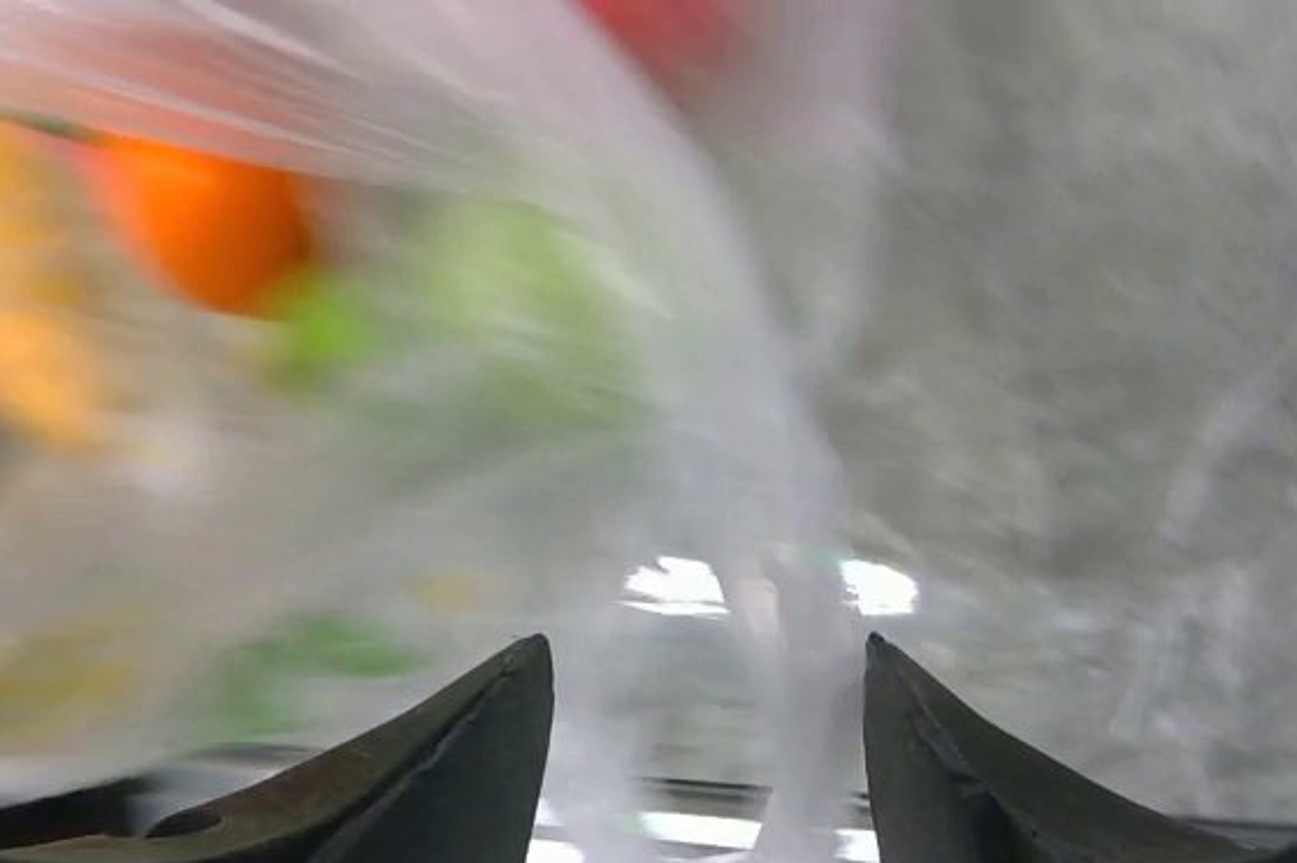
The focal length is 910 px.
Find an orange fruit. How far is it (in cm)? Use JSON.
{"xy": [214, 221], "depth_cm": 26.6}
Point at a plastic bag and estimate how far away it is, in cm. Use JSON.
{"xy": [674, 381], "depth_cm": 28.1}
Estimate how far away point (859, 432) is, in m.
0.27
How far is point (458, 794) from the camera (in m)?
0.10
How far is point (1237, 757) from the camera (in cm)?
25.2
